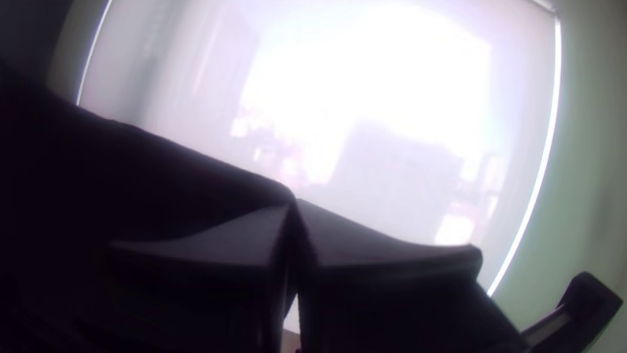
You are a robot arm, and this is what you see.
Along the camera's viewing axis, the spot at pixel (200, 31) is 754 millimetres out.
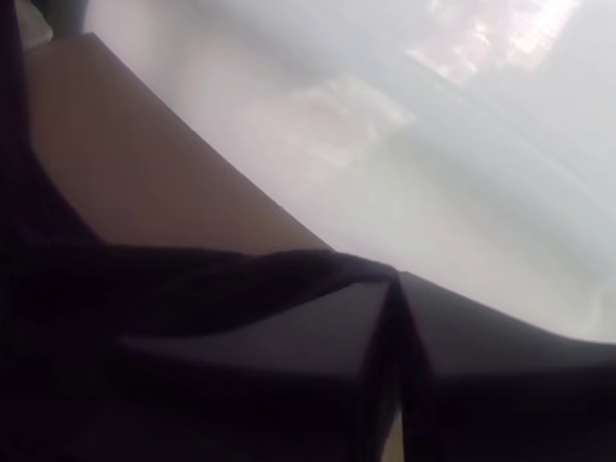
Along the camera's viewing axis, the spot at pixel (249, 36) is 636 millimetres out.
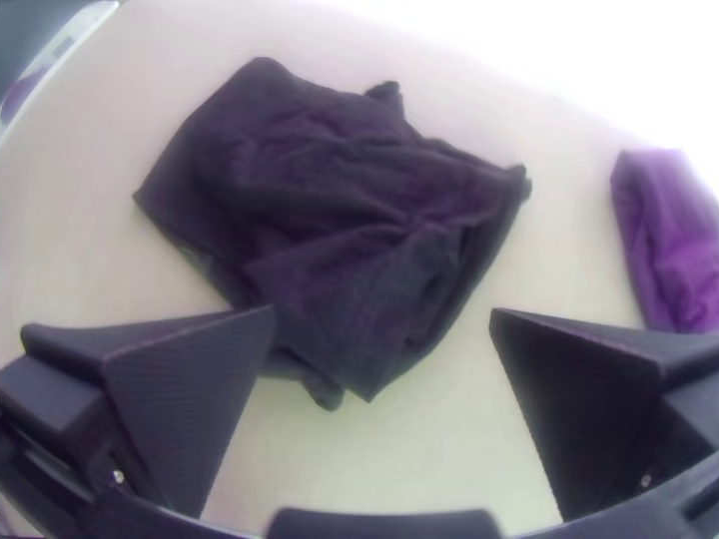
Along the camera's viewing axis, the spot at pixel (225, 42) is 354 millimetres out.
